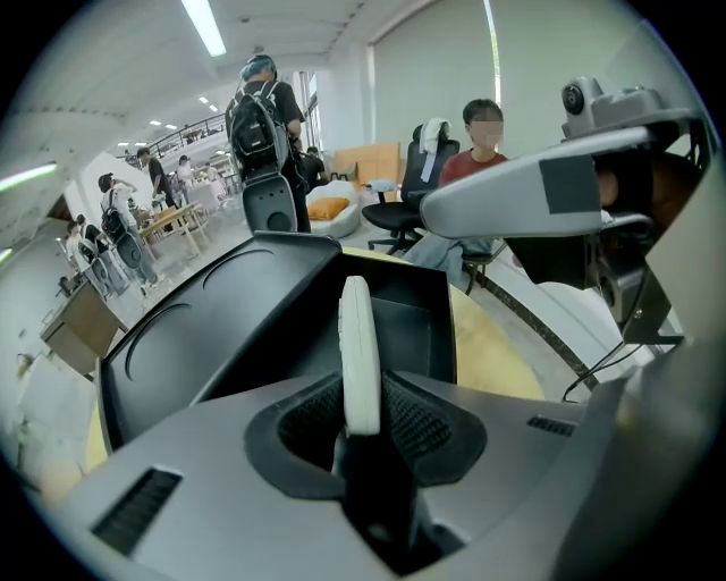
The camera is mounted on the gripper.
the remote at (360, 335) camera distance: 9.6 cm.
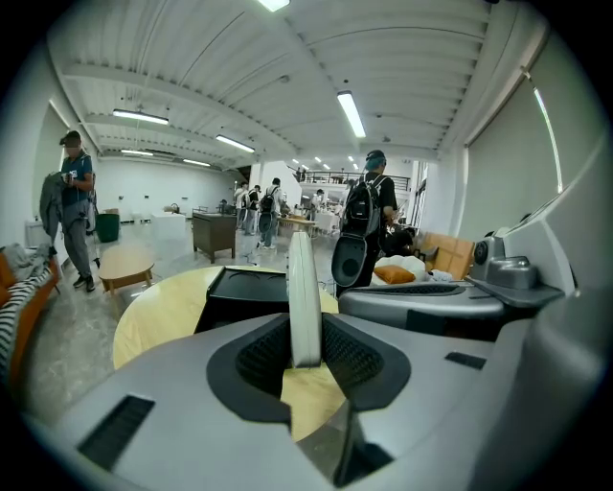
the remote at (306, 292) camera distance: 9.2 cm.
